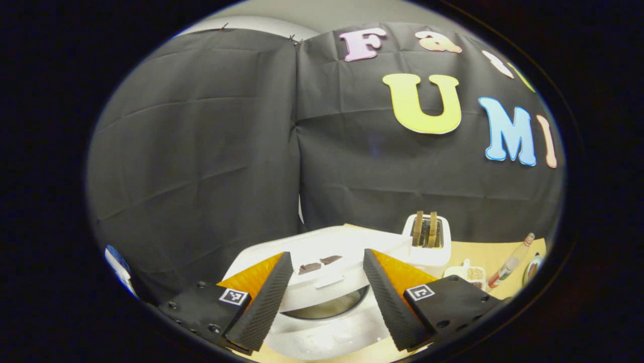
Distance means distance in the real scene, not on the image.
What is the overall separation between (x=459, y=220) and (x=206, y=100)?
110.6 cm

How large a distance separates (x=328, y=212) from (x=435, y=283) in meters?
0.711

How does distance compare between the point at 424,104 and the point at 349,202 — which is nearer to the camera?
the point at 424,104

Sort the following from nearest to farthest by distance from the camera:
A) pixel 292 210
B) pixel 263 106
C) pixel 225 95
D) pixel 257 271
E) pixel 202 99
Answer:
1. pixel 257 271
2. pixel 202 99
3. pixel 225 95
4. pixel 263 106
5. pixel 292 210

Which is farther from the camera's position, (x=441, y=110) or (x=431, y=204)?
(x=431, y=204)

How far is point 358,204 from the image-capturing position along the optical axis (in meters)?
0.678

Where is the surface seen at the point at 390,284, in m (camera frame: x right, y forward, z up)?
(0.045, 0.081, -0.078)

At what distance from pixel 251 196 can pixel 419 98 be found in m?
0.804

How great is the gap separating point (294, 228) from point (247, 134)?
0.566 metres

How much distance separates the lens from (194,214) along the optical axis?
434 millimetres

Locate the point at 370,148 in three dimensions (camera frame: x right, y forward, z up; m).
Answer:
(0.180, 0.599, 0.154)

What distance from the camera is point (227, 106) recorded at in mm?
475

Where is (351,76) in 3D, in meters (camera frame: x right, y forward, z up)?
(0.122, 0.563, 0.542)

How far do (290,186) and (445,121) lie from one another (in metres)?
0.746

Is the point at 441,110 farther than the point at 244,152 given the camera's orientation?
No

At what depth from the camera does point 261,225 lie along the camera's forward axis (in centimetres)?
66.2

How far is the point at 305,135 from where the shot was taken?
0.743m

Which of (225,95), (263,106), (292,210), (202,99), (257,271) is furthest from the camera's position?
(292,210)

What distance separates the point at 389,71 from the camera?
18.40 inches

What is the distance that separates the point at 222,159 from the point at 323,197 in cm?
48.8

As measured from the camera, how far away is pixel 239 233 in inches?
22.99

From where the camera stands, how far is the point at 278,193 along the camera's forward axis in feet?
2.359

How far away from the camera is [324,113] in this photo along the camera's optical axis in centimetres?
66.9
